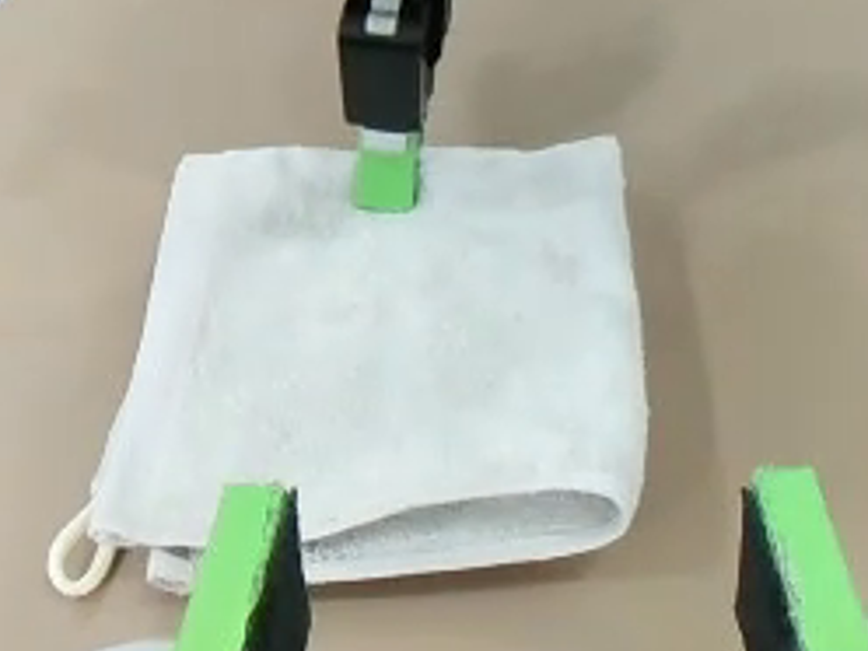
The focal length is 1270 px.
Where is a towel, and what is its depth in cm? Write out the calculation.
Location: (428, 369)
Endpoints: (135, 373), (642, 349)
Size in pixels = sqrt((642 - 135)^2 + (373 - 349)^2) = 508 px
Physical size ≈ 18.1 cm
Depth = focal length * physical size / size in pixels = 1270 * 18.1 / 508 = 45.2 cm
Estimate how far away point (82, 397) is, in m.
0.441
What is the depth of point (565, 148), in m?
0.508
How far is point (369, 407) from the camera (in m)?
0.416
